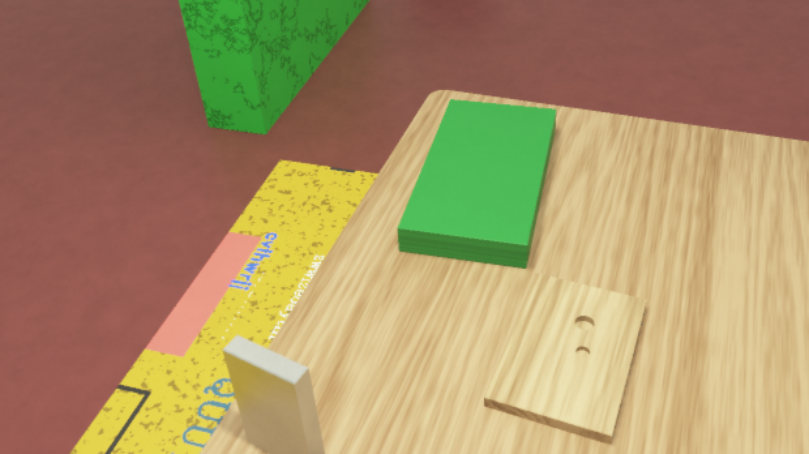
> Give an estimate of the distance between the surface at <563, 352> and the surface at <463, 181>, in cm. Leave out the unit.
18.3
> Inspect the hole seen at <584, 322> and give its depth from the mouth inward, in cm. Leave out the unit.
0.6
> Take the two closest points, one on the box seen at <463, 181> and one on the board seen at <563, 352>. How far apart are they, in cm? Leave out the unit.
1.4
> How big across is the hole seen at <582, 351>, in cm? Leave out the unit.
1.0
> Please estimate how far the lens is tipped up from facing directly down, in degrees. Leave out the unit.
49
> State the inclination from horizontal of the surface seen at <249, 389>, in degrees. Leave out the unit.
90
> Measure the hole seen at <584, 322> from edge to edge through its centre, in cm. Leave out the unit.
1.4
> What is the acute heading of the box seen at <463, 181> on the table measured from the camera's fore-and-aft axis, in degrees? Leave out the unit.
18
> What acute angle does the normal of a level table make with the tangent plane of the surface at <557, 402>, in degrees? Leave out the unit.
90
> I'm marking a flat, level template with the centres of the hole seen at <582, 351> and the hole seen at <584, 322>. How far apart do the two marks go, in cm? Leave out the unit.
2.7
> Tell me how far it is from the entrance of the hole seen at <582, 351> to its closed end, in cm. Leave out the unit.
0.4
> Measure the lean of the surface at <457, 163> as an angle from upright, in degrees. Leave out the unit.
90
